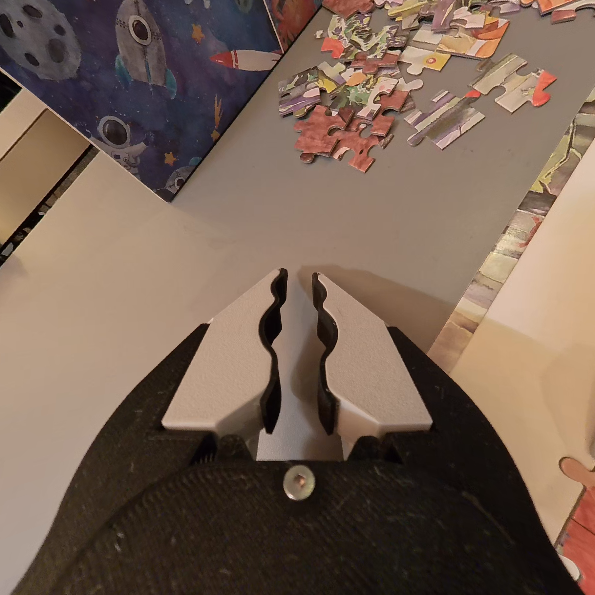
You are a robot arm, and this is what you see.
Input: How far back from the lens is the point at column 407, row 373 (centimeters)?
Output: 7.6 centimeters
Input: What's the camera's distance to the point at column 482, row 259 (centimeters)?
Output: 13.6 centimeters
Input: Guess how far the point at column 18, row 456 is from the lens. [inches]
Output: 7.1 inches
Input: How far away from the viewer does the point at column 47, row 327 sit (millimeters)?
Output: 205 millimeters
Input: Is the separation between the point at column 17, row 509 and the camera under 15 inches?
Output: Yep
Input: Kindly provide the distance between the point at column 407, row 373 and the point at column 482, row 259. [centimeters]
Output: 9.8 centimeters
